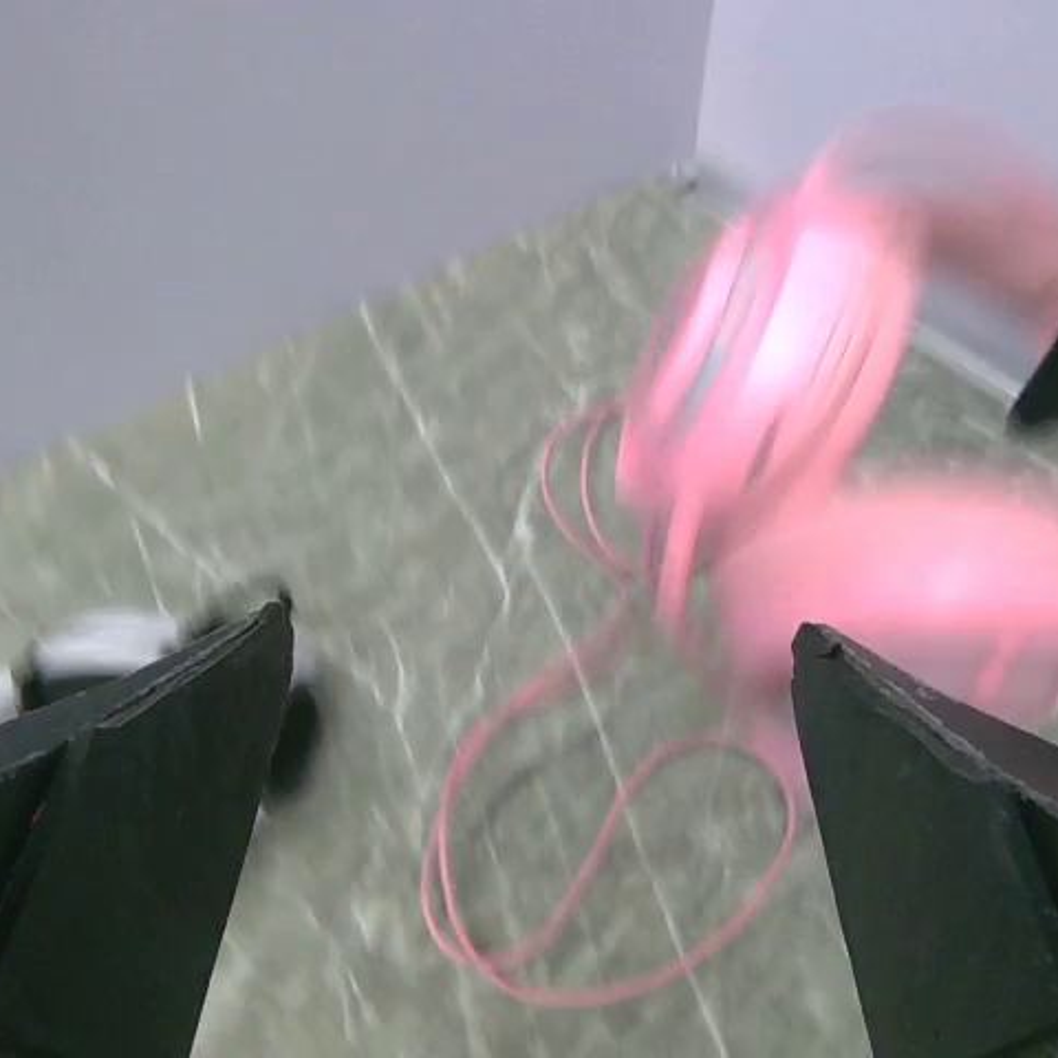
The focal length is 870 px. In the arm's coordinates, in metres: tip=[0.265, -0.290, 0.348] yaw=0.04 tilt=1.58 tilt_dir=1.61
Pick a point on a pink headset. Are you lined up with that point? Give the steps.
Pink headset: pixel (999, 594)
Spot straight below the gripper: (543, 1023)
Offset right in the image ≈ 0.103 m
Offset up in the image ≈ 0.035 m
Image right, in the arm's axes = (cos(yaw), sin(yaw)) = (cos(0.04), sin(0.04)) = (0.999, 0.040)
Image up, in the arm's axes = (-sin(yaw), cos(yaw)) = (-0.040, 0.999)
Move = offset right * image right + offset up * image up = 0.103 * (0.999, 0.040) + 0.035 * (-0.040, 0.999) = (0.101, 0.039) m
Goal = tip + move = (0.265, -0.290) + (0.101, 0.039) = (0.366, -0.251) m
Distance to move = sqrt(0.101^2 + 0.039^2) = 0.108 m
Lined up (within 0.02 m)? 0.108 >= 0.02, so no
